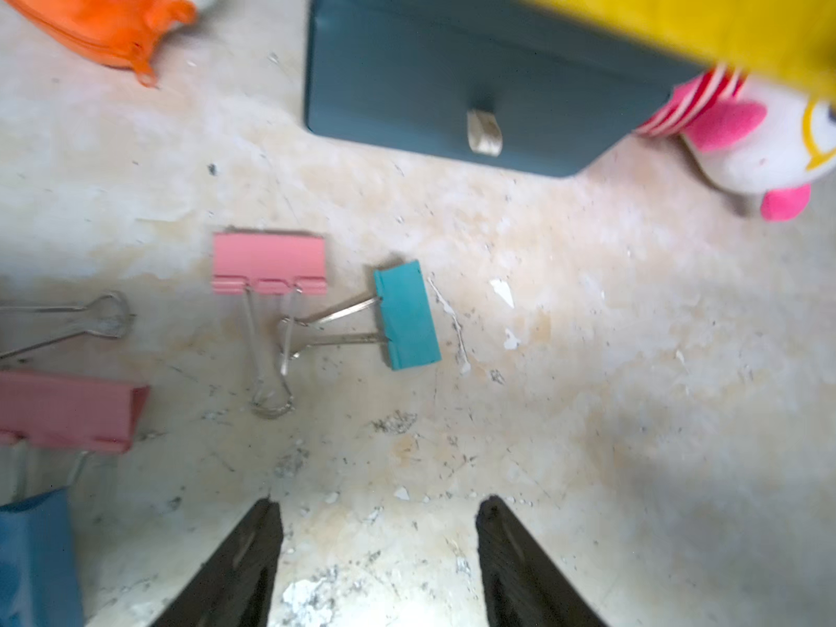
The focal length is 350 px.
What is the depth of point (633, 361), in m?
0.23
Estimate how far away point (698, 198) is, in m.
0.29
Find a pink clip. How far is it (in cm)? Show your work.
Pixel: (65, 412)
Opposite edges: (56, 448), (62, 375)
Size in pixels = √((62 - 56)² + (448 - 375)²) = 73 px
Real size ≈ 2.7 cm
Distance from the camera = focal length · real size / size in pixels = 350 · 2.7 / 73 = 12.9 cm
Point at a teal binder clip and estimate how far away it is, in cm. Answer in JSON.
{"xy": [406, 316], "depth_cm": 18.0}
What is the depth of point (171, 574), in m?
0.14
